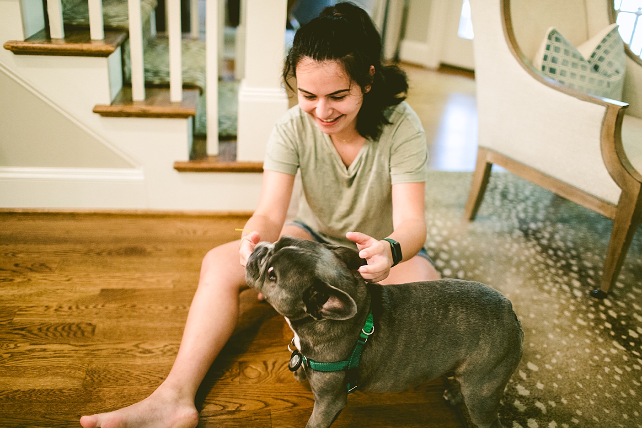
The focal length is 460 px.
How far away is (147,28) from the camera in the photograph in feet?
8.45

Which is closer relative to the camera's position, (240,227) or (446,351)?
(446,351)

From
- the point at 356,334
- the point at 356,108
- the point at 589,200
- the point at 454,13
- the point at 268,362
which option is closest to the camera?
the point at 356,334

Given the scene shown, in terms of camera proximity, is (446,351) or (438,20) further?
(438,20)

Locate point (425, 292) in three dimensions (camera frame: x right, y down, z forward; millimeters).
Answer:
(239, 181, 1062)

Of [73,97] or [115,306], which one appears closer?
[115,306]

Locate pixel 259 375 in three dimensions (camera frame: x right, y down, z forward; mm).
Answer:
(-184, 484, 1389)

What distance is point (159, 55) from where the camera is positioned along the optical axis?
8.02 ft

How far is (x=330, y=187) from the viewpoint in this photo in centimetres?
146

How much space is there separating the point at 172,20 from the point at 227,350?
1319mm

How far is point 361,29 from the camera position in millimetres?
1176

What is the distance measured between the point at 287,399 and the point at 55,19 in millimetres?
1710

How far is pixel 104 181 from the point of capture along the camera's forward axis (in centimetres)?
211

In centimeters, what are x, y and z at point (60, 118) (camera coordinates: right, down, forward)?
(-112, -41, 199)

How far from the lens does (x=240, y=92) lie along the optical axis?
2050 mm

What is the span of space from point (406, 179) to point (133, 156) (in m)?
1.33

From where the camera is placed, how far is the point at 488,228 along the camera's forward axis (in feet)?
7.54

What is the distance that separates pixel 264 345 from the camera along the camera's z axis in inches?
58.9

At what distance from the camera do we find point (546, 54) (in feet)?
6.60

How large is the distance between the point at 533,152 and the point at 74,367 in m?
1.90

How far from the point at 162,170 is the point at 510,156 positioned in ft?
5.26

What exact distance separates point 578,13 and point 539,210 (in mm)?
1020

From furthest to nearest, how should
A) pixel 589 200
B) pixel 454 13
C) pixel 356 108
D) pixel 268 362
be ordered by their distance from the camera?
pixel 454 13
pixel 589 200
pixel 268 362
pixel 356 108
